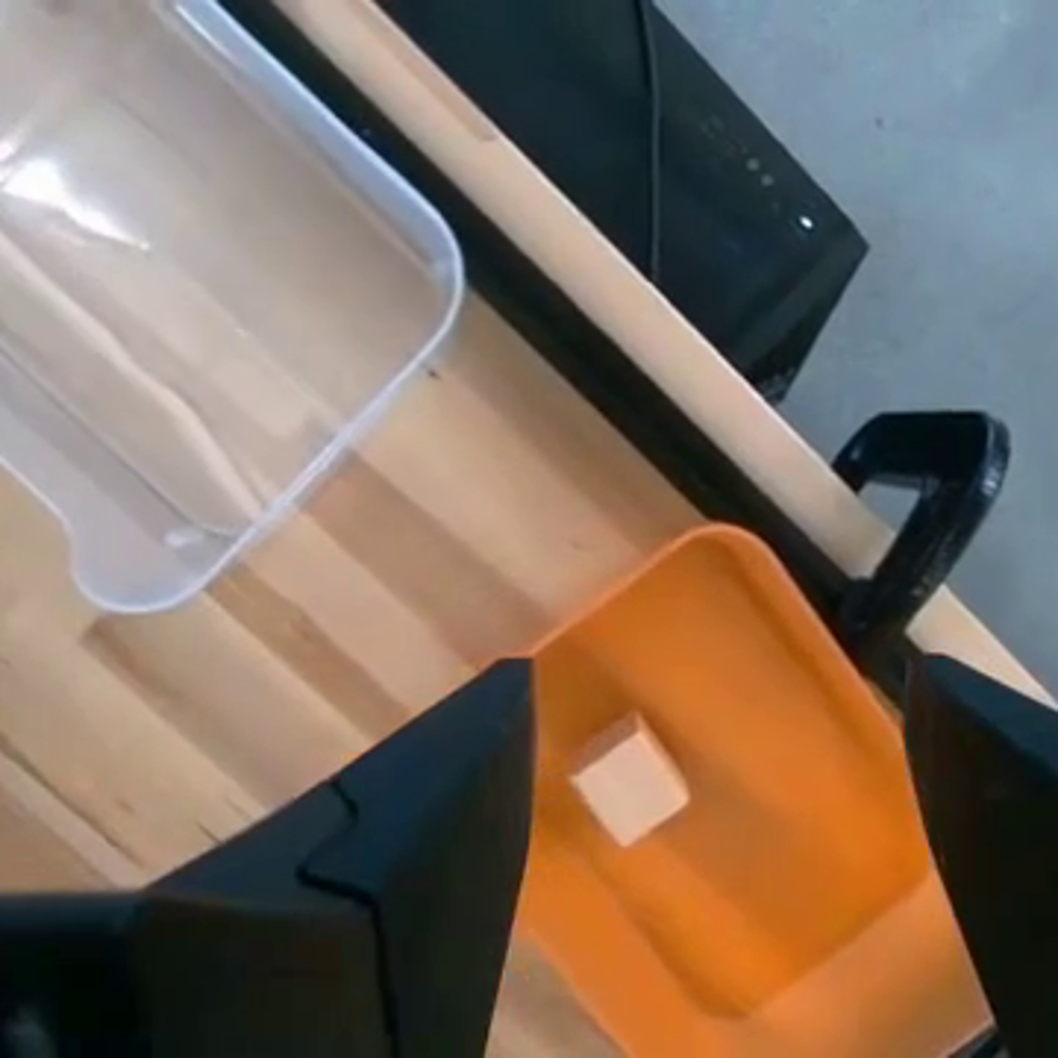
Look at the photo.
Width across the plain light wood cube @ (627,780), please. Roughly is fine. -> around 3cm
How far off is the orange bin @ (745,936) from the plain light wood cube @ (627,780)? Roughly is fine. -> around 9cm
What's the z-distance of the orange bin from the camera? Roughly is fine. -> around 36cm
